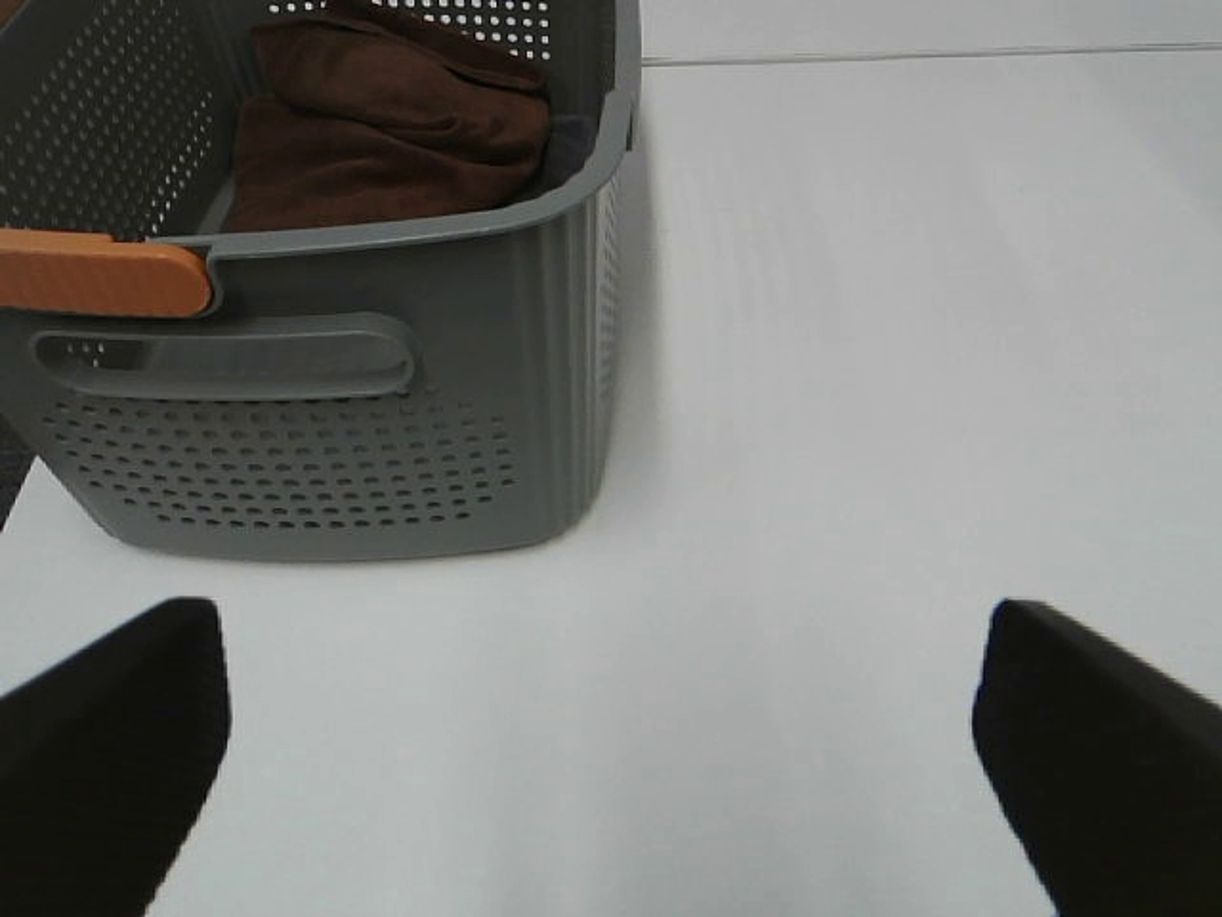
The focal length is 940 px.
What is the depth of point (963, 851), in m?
0.310
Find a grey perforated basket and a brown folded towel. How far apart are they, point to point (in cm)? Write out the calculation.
Grey perforated basket: pixel (382, 383), depth ≈ 28.9 cm
Brown folded towel: pixel (382, 125), depth ≈ 48.9 cm
Offset in the image plane ≈ 14.8 cm
Depth offset = 48.9 - 28.9 = 20.0 cm
Total distance = √(offset in the image plane² + depth offset²) = √(14.8² + 20.0²) = 24.9 cm
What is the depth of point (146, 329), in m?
0.270
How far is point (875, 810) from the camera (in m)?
0.319
